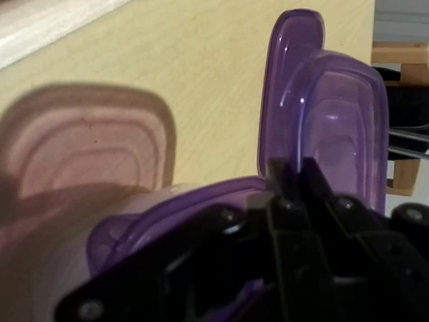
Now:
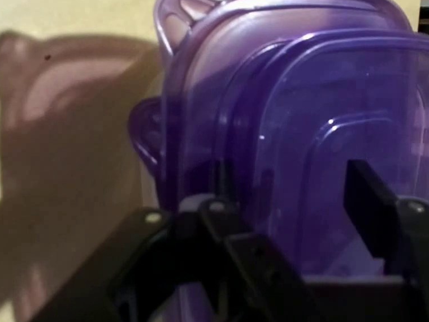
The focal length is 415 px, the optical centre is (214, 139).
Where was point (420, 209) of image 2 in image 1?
on the gripper
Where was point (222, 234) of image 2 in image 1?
on the gripper
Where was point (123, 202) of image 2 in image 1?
out of view
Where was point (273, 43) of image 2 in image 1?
hidden
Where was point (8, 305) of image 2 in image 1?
out of view
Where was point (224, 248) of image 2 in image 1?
on the gripper
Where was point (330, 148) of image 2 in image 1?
out of view
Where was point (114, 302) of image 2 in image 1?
on the gripper
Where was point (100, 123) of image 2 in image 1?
out of view
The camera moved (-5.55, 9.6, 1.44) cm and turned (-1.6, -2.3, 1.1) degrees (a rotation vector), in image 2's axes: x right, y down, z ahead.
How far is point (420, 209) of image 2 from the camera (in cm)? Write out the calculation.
Match in image 1: it moves with the camera, so can't triangulate
Depth by eye ≈ 12.4 cm
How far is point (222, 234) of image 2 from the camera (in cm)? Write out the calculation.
Match in image 1: it moves with the camera, so can't triangulate
Depth by eye ≈ 10.9 cm
